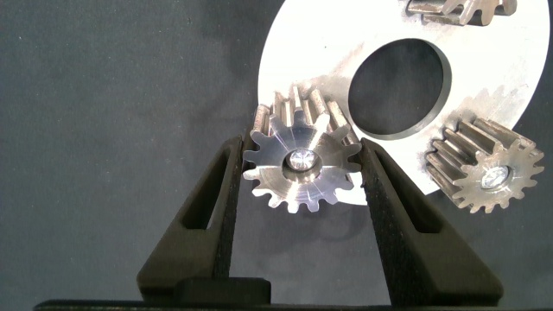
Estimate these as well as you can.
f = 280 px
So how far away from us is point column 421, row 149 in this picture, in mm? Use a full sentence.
Looking through the camera, point column 421, row 149 is about 153 millimetres away.
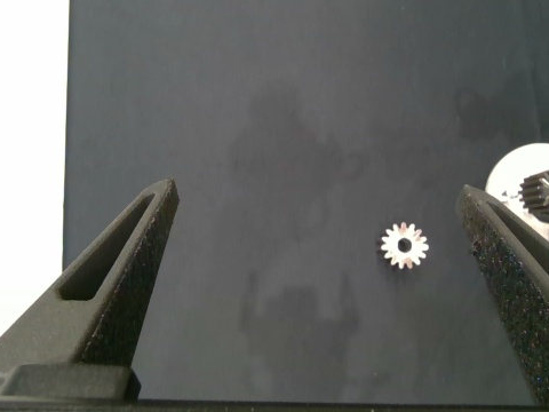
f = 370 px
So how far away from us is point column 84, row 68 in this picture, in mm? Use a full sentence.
Looking through the camera, point column 84, row 68 is about 493 millimetres away.
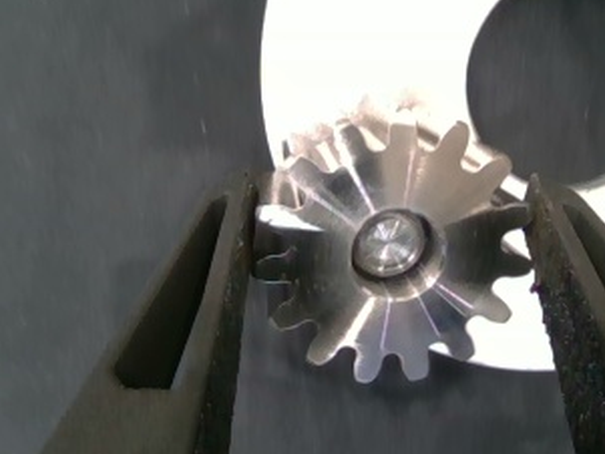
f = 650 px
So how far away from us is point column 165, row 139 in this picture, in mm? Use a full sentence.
Looking through the camera, point column 165, row 139 is about 142 millimetres away.
